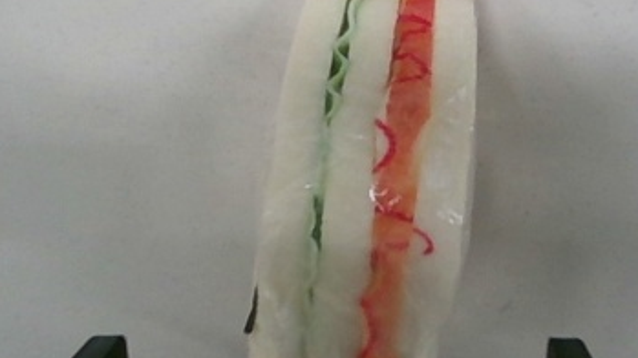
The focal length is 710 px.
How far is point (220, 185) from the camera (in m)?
0.24
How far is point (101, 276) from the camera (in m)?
0.25
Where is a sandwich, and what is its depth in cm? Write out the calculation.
Pixel: (364, 258)
Edges: (258, 244), (462, 265)
Size in the image = √((462 - 258)² + (265 - 244)²) = 205 px
Physical size ≈ 4.6 cm
Depth = focal length · physical size / size in the image = 710 · 4.6 / 205 = 15.9 cm
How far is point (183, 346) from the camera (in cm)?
25.6
